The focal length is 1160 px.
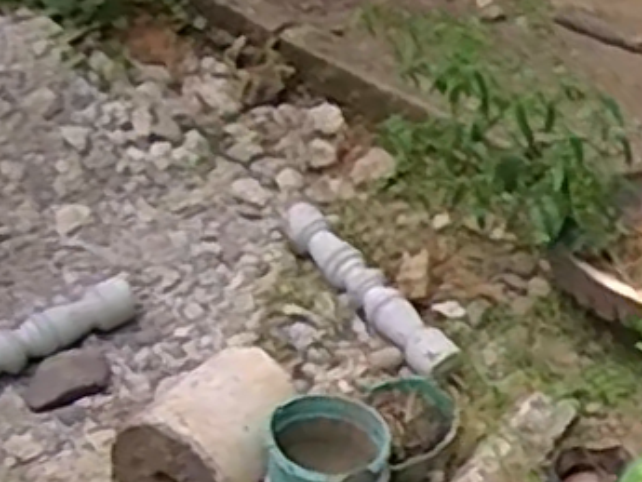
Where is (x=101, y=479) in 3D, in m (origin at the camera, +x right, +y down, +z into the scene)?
(-0.316, 0.343, 1.667)

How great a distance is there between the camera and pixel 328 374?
6.312ft

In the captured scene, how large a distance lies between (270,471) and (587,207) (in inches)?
32.55

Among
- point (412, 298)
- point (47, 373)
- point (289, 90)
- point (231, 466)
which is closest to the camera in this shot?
point (231, 466)

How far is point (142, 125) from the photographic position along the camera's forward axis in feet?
7.215

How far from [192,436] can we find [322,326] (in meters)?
0.489

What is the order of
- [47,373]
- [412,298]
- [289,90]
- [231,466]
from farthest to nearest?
[289,90] → [412,298] → [47,373] → [231,466]

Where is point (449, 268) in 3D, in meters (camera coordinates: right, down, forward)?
(0.244, 0.053, 2.188)

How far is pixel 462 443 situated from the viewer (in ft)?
5.939

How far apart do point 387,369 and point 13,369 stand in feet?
1.958

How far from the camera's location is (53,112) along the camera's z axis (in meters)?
2.152

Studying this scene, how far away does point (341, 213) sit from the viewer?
7.354ft

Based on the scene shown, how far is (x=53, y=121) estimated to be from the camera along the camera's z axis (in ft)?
7.081

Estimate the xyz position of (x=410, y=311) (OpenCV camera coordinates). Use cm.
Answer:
(15.1, 11.9, 194.7)

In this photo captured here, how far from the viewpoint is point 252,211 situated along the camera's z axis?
2173 millimetres

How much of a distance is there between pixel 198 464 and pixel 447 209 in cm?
79.2

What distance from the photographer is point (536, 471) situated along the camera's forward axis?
167.5 cm

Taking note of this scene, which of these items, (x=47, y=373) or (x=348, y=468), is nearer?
(x=348, y=468)

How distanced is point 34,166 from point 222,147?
35.4 centimetres

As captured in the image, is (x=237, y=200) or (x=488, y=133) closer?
(x=488, y=133)

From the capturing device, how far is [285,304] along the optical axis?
6.559ft

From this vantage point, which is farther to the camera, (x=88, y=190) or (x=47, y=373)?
(x=88, y=190)

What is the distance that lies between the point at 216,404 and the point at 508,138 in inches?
28.82
